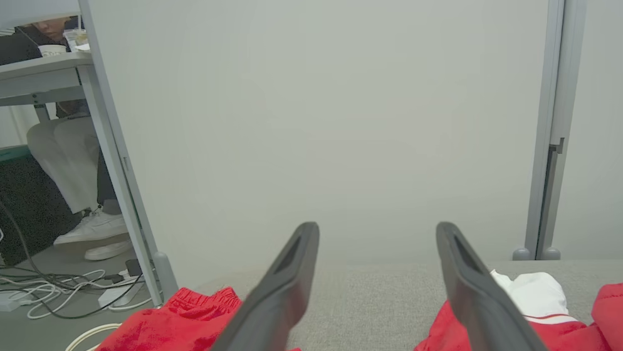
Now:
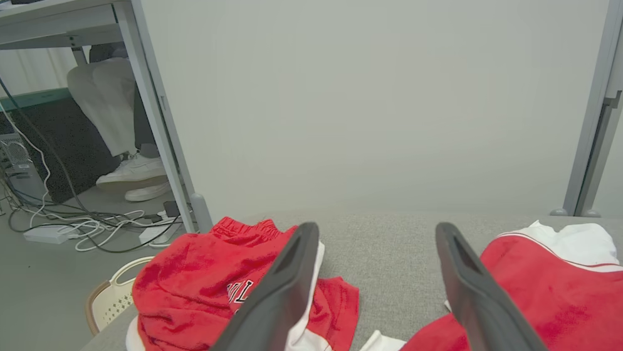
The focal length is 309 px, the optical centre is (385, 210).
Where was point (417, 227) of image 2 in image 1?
[380, 284]
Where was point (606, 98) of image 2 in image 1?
[551, 145]
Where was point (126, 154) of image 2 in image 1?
[87, 210]
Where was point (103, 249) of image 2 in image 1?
[58, 315]
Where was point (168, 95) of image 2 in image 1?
[130, 156]
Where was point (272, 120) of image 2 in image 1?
[237, 177]
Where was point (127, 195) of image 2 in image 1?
[87, 254]
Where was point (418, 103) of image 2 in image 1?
[380, 156]
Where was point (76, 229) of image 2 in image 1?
[29, 294]
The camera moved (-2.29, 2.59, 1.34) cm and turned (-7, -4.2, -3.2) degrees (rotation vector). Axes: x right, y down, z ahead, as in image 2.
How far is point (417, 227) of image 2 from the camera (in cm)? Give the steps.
In image 1: (380, 284)
Lens distortion: small
Corrected for the turn = (380, 284) rotated by (7, 4.2, 3.2) degrees = (400, 245)
Shift in y = 245 - 227 = 18 px
Pixels from centre = 245 - 210 = 35 px
Depth = (focal length * move down - pixels from centre * move ahead) / shift = (309 * 2.59 - 35 * 1.34) / 18 = (800.31 - 46.9) / 18 = 753.41 / 18 = 41.9 cm
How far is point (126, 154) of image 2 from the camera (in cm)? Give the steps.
In image 1: (87, 210)
Lens distortion: too large to triangulate
Estimated depth ~ 162.5 cm
